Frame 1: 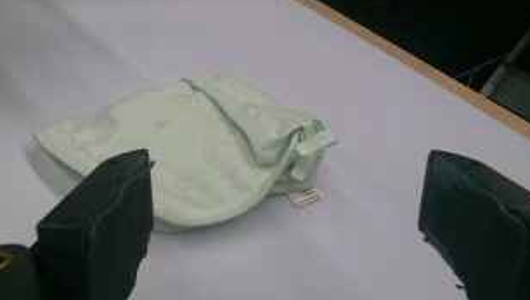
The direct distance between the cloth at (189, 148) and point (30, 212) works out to 8 centimeters.
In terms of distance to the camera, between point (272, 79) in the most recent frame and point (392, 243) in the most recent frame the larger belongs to point (272, 79) in the most recent frame.
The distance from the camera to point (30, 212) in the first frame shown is 17 centimeters.
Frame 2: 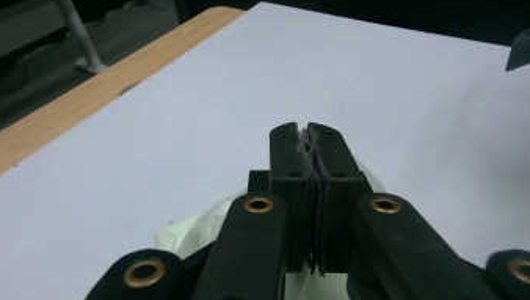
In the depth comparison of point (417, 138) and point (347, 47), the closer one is point (417, 138).
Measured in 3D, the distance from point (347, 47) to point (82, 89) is 33 centimeters.
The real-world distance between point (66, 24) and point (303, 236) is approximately 184 centimeters.
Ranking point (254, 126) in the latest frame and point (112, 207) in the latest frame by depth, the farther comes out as point (254, 126) in the latest frame.
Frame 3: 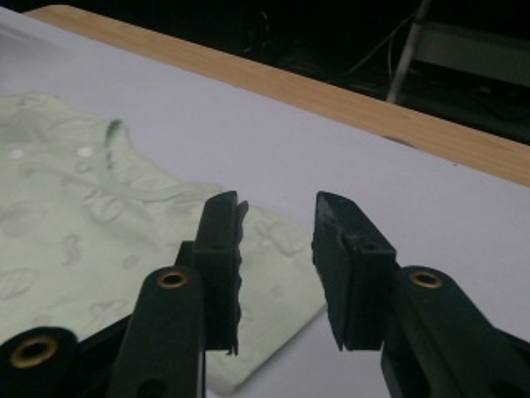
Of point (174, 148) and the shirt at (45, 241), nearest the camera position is the shirt at (45, 241).
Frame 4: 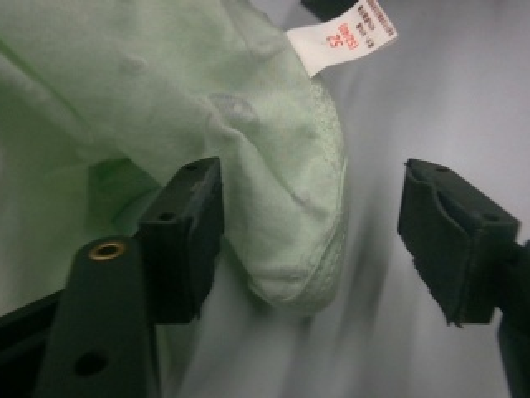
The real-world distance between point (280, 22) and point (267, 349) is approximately 15 centimeters.
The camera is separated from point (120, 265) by 7 centimeters.
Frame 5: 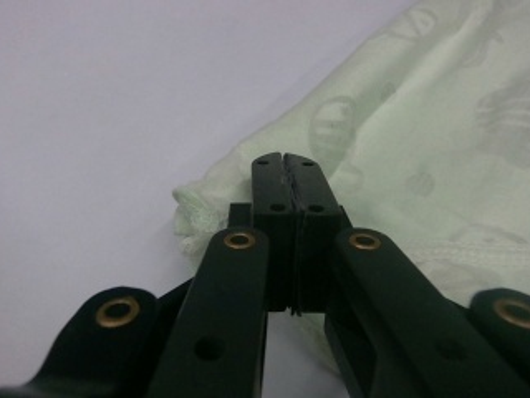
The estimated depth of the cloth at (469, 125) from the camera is 11 centimeters.
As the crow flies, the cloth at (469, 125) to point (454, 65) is 4 centimeters.
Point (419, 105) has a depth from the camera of 12 centimeters.
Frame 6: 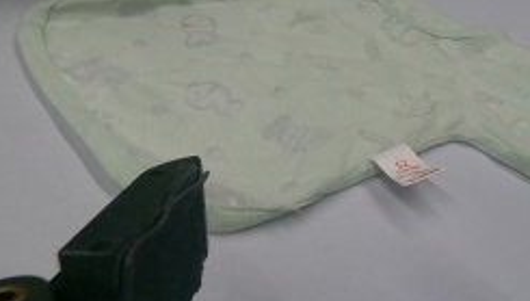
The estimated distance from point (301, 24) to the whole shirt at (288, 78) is 6 centimeters.
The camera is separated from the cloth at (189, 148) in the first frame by 21 centimeters.
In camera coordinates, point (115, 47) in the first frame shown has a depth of 29 centimeters.
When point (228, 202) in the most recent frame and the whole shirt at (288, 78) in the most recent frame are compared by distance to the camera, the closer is point (228, 202) in the most recent frame.
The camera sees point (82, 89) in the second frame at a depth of 43 centimeters.
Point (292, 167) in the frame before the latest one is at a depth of 10 centimeters.
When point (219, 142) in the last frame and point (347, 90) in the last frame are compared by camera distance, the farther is point (347, 90) in the last frame.
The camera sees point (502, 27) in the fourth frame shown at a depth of 15 centimeters.
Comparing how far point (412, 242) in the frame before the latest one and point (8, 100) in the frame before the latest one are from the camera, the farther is point (8, 100) in the frame before the latest one.
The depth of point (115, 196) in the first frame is 7 centimeters.
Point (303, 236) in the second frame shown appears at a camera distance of 9 centimeters.
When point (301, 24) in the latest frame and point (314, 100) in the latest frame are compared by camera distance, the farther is point (301, 24) in the latest frame.
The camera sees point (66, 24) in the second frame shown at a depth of 158 centimeters.
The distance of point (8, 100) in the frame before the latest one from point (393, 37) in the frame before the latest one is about 18 centimeters.
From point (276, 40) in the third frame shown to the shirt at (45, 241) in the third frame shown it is 182 centimeters.
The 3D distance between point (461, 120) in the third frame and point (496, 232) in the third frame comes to 156 centimeters.
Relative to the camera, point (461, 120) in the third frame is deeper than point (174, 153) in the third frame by 131 centimeters.
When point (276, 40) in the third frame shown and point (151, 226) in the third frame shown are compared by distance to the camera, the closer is point (151, 226) in the third frame shown.
